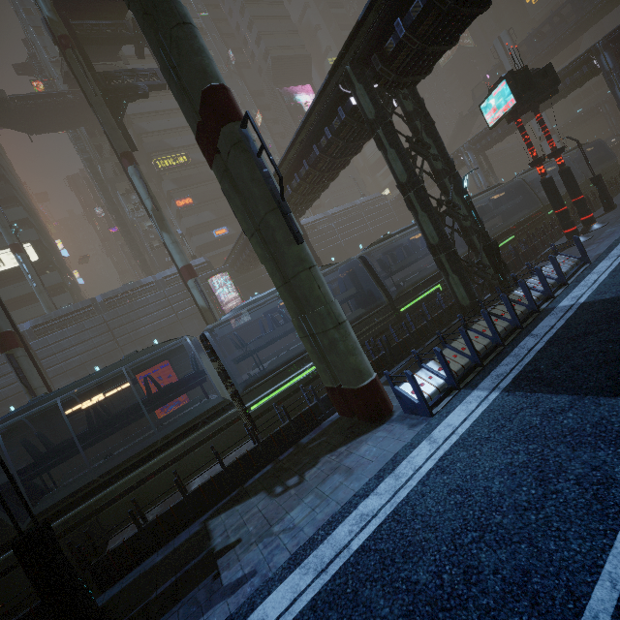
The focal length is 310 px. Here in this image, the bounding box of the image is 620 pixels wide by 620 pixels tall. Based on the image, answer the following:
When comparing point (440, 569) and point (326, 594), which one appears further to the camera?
point (326, 594)

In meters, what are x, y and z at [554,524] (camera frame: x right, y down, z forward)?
(3.15, 2.76, 3.99)

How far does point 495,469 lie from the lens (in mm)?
5266

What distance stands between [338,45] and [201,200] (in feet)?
211

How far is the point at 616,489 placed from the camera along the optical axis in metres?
4.02

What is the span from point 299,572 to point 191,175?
51.3 m

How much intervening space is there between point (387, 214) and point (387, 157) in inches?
1479

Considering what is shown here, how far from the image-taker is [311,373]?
1238cm

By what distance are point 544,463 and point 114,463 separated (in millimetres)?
10495

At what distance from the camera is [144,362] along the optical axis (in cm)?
3112

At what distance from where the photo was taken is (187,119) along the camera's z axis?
9812 mm

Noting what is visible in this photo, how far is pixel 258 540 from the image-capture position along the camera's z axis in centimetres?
655

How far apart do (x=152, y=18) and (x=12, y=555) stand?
15357 millimetres

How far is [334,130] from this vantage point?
15.2m

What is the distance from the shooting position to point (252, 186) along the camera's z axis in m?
8.35

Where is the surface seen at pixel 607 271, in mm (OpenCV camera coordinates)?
(10525, -1352, 10953)

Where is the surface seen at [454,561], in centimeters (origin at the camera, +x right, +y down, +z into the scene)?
(195, 338, 416)

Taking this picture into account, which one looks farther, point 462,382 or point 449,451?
point 462,382

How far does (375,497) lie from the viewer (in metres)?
6.04

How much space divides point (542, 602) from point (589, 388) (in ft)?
13.9

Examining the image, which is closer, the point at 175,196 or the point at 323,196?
the point at 175,196

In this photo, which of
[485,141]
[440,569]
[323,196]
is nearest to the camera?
[440,569]

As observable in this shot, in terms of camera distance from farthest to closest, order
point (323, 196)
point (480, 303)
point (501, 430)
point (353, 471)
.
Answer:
1. point (323, 196)
2. point (480, 303)
3. point (353, 471)
4. point (501, 430)
